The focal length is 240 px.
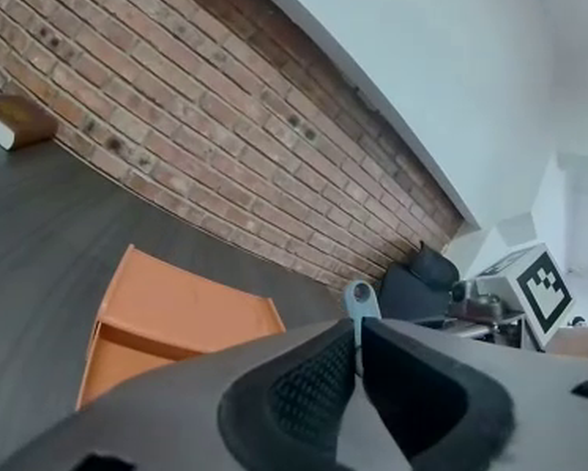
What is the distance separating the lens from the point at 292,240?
0.860m

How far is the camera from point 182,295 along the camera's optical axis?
1.050 ft

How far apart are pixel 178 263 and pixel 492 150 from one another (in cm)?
133.3

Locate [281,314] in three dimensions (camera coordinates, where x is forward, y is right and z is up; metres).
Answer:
(0.577, -0.034, -0.189)

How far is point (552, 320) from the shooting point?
111 millimetres

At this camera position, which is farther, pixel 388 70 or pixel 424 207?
pixel 424 207

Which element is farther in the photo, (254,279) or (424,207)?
(424,207)

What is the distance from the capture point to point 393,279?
3.286ft

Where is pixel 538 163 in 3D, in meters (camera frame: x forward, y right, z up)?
(0.856, 1.356, 0.384)

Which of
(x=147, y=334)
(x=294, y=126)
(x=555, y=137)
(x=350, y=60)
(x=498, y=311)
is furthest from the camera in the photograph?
(x=555, y=137)

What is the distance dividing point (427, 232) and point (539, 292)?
1096 millimetres

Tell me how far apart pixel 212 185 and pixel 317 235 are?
0.407 meters

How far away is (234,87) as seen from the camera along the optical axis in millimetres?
614

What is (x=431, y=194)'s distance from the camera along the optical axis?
1004 mm

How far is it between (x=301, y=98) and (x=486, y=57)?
0.876 meters

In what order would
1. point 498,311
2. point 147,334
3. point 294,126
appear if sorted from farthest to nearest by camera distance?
point 294,126 → point 147,334 → point 498,311

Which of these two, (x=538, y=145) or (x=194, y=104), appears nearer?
(x=194, y=104)

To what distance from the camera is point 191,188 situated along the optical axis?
27.15 inches

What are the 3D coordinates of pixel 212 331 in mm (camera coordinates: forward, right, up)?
(295, -104, -119)

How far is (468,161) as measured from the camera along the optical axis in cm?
82.6

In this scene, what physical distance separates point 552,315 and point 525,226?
4.440 ft

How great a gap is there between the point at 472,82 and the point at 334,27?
0.656 meters

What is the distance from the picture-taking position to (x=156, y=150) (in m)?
0.620
